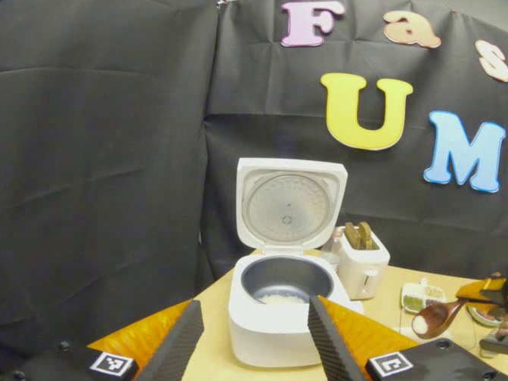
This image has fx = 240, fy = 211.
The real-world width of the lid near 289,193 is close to 10.1 in.
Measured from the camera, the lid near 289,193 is 22.3 in away.
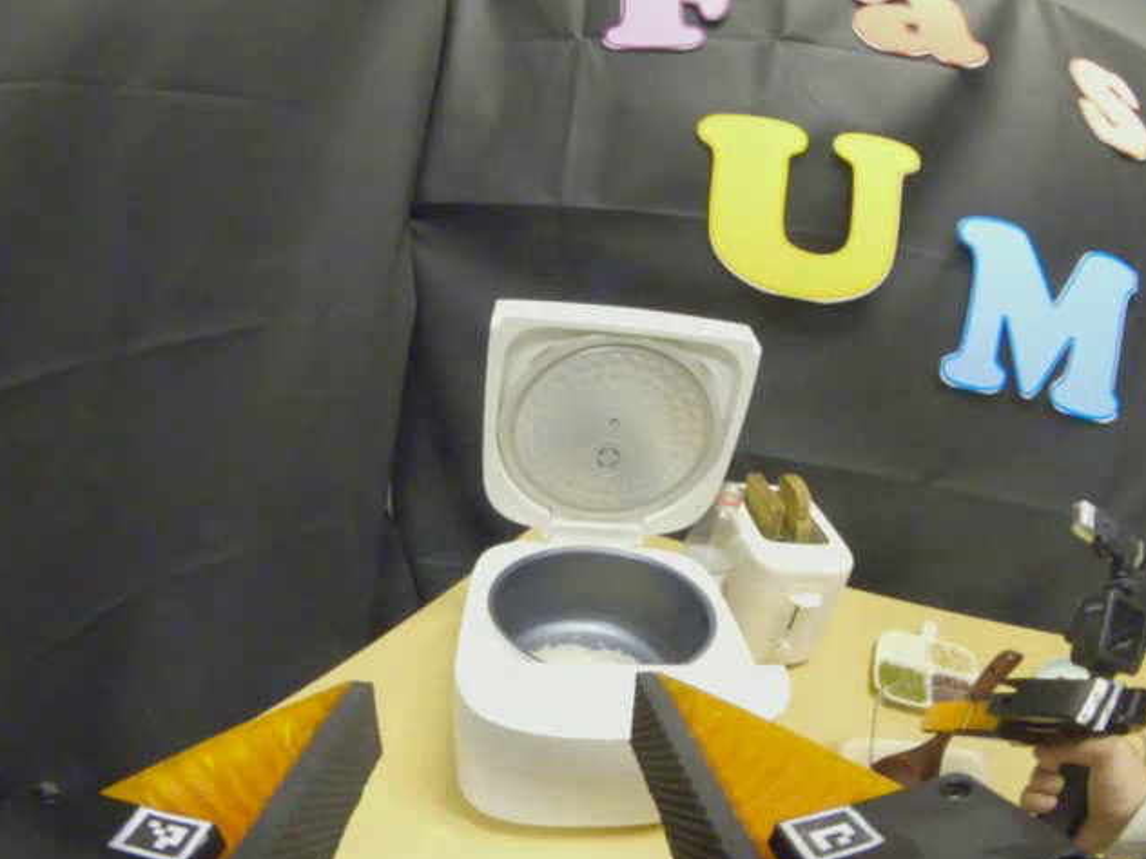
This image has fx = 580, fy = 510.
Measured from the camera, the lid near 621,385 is 21.3 in away.
